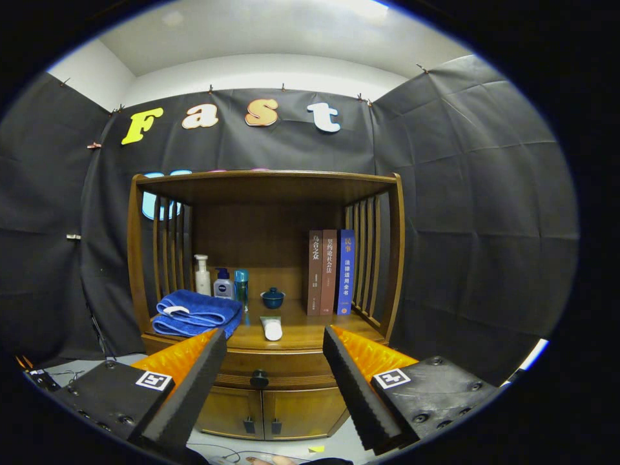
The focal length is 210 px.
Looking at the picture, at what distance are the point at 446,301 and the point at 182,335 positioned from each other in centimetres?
96.6

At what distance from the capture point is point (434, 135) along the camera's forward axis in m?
0.86

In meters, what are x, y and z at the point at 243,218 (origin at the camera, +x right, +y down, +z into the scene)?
(-0.224, -0.056, 0.696)

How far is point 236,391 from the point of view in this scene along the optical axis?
0.30 meters

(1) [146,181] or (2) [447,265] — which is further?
(2) [447,265]

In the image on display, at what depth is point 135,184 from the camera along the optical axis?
324 mm

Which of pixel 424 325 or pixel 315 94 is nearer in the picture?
pixel 424 325

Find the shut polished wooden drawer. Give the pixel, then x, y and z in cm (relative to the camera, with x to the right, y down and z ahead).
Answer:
(270, 367), at (-6.4, 30.2, 32.9)

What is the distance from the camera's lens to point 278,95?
1189 millimetres

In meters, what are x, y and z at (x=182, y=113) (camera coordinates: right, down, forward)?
(-0.795, -0.935, 1.000)

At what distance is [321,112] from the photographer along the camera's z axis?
124.6cm

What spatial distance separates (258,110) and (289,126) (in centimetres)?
26.0

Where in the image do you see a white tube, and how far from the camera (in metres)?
(272, 328), 0.397 metres

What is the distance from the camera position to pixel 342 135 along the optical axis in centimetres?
125.2

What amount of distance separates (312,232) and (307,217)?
7.21 inches

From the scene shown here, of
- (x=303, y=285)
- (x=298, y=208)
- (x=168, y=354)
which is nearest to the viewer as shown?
(x=168, y=354)

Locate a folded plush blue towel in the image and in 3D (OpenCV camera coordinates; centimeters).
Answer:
[196,312], at (-24.1, 20.0, 38.1)

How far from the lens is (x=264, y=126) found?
1147 millimetres

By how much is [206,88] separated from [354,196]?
145.3 cm

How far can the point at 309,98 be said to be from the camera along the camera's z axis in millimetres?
1238
